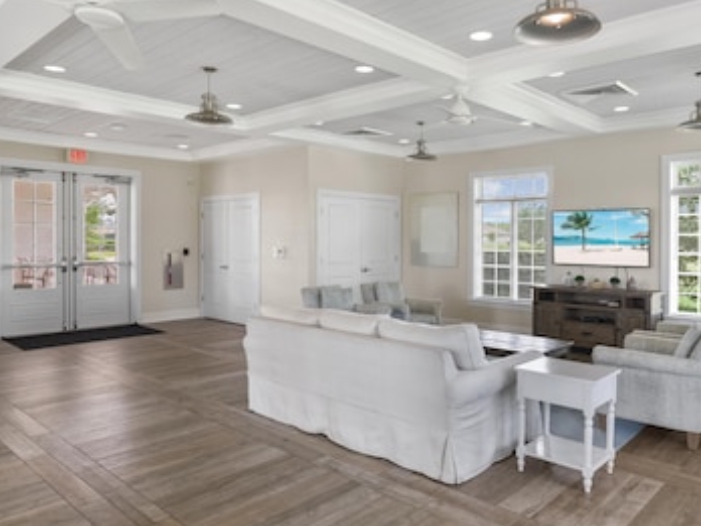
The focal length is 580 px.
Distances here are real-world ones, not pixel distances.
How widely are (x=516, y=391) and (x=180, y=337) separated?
6.18 metres

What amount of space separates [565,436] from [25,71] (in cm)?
581

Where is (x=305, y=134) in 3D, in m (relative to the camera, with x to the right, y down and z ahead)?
(-0.59, -1.78, 8.15)

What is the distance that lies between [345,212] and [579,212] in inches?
137

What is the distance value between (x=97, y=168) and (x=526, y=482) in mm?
8473

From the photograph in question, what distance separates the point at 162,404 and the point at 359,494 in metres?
2.59

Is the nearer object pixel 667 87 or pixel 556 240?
pixel 667 87

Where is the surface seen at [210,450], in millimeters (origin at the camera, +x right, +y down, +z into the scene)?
(-954, 1307, 4190)

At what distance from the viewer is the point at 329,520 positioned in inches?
122

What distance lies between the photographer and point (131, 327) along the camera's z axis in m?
9.77

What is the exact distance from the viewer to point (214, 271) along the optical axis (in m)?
10.6

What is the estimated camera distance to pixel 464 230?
352 inches

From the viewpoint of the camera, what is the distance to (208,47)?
194 inches

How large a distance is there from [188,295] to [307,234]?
3281mm

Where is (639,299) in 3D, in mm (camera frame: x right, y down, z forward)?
(3376, 422, 6443)

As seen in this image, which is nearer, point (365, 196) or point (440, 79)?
point (440, 79)

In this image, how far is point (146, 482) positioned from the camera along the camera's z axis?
3687 millimetres

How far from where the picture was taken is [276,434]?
14.6ft

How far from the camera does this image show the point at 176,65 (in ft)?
17.9

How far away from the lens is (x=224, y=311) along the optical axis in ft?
33.9

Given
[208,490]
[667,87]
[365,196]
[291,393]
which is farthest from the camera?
[365,196]

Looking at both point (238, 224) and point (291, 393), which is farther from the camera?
point (238, 224)

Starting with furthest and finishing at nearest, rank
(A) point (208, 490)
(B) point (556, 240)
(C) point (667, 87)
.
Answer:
1. (B) point (556, 240)
2. (C) point (667, 87)
3. (A) point (208, 490)
